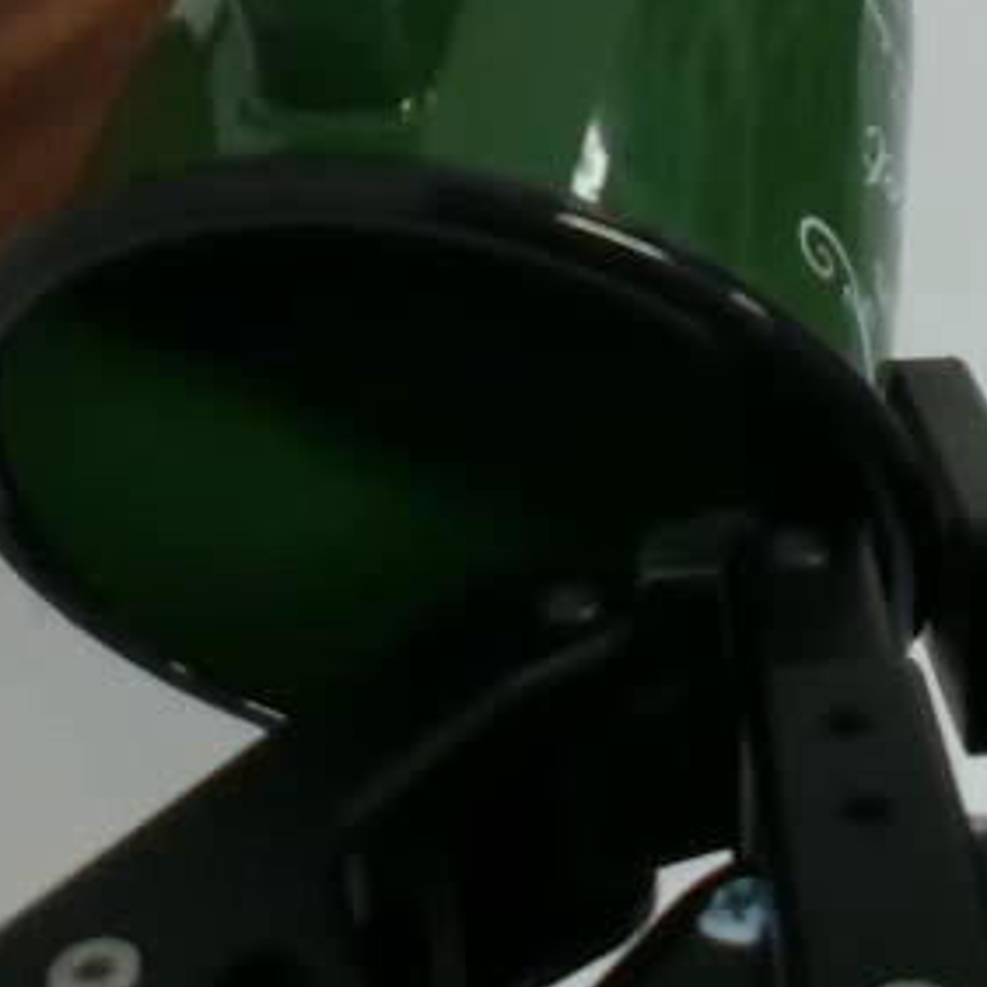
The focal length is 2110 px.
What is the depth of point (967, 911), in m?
0.101
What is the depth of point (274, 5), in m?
0.148
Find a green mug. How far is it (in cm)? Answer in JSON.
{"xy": [190, 421], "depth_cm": 21.1}
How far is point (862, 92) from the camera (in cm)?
19.3
